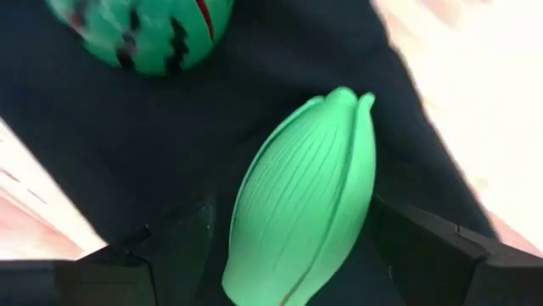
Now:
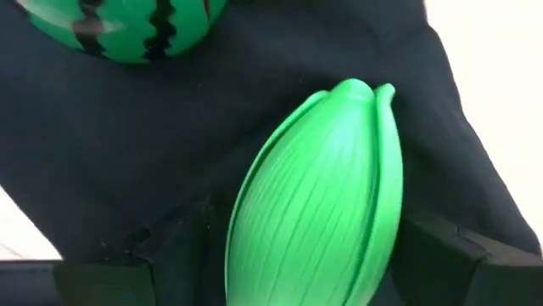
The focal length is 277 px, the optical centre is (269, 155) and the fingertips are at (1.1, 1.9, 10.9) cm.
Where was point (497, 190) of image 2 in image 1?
[459, 178]
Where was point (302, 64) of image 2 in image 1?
[288, 74]
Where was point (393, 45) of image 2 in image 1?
[361, 58]
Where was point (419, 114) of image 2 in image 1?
[389, 116]
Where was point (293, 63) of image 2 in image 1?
[280, 74]
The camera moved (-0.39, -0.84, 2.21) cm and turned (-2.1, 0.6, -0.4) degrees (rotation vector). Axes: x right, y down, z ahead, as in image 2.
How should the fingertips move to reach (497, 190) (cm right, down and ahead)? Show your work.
In image 1: (459, 178)
Lens distortion: small
With the camera's turn undone = (459, 178) rotated by (2.1, -0.6, 0.4) degrees = (454, 169)
Disparity in x = 454 - 497 = -43 px
Pixels from centre = 454 - 269 = 185 px
Depth = (focal length * move right - pixels from centre * move ahead) / disparity = (277 * (-0.39) - 185 * 2.21) / (-43) = (-108.03 - 408.85) / (-43) = -516.88 / (-43) = 12.0 cm
Right of the camera = (x - centre x) * depth / focal length = (497 - 269) * 12.0 / 277 = 9.9 cm
Down from the camera = (y - centre y) * depth / focal length = (190 - 155) * 12.0 / 277 = 1.5 cm
Offset = (right, down, depth) - fingertips = (9.9, 1.5, 12.0) - (1.1, 1.9, 10.9) = (8.8, -0.4, 1.1) cm
Would closing now pinch that exact spot? no
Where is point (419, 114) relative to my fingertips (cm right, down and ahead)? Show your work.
In image 1: (389, 116)
Lens distortion: small
With the camera's turn undone = (389, 116) rotated by (2.1, -0.6, 0.4) degrees = (387, 107)
Disparity in x = 387 - 419 = -32 px
Pixels from centre = 387 - 269 = 118 px
Depth = (focal length * move right - pixels from centre * move ahead) / disparity = (277 * (-0.39) - 118 * 2.21) / (-32) = (-108.03 - 260.78) / (-32) = -368.81 / (-32) = 11.5 cm
Right of the camera = (x - centre x) * depth / focal length = (419 - 269) * 11.5 / 277 = 6.2 cm
Down from the camera = (y - centre y) * depth / focal length = (114 - 155) * 11.5 / 277 = -1.7 cm
Offset = (right, down, depth) - fingertips = (6.2, -1.7, 11.5) - (1.1, 1.9, 10.9) = (5.1, -3.6, 0.6) cm
Would closing now pinch that exact spot? no
